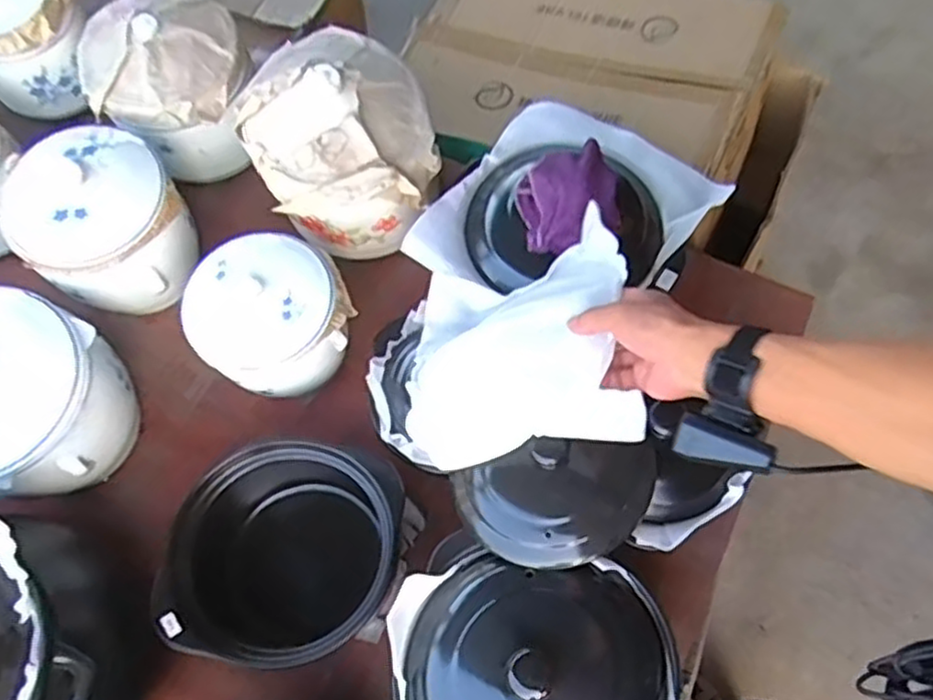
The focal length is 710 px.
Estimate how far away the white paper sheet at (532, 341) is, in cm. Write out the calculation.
Endpoints: (590, 204), (589, 439)
Actual span ≈ 22.3 cm
Apparent span = √((590 − 589)² + (439 − 204)²) = 235 px
Depth = focal length × actual span ÷ apparent span = 710 × 22.3 ÷ 235 = 67.4 cm
